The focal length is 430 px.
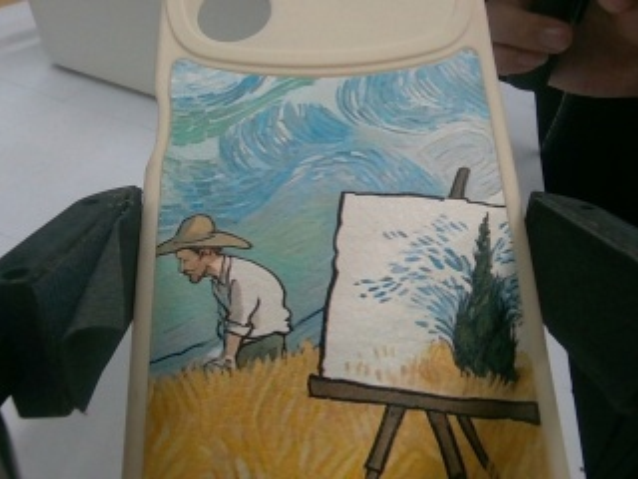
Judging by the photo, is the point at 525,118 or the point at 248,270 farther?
the point at 525,118

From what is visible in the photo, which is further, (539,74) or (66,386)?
(539,74)

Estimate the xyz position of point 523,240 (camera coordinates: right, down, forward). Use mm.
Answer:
(41, 0, 88)

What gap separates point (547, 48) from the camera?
0.220 meters

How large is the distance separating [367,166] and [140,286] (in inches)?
2.04

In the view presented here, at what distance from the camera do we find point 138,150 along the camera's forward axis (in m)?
0.274

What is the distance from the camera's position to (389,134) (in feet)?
0.307

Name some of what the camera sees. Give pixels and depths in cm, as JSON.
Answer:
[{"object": "case", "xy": [327, 248], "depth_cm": 8.6}]

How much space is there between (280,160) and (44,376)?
5.7 centimetres

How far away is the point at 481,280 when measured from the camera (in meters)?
0.084

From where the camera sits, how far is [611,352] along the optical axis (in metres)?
0.072

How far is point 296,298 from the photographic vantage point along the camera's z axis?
3.25 inches

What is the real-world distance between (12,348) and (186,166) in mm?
46

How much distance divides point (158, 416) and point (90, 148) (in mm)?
241

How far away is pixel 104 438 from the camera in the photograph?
5.98 inches

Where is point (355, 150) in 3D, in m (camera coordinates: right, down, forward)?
(0.008, -0.019, 0.093)

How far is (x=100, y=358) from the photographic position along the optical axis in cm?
7.6

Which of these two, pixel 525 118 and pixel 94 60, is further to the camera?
pixel 525 118
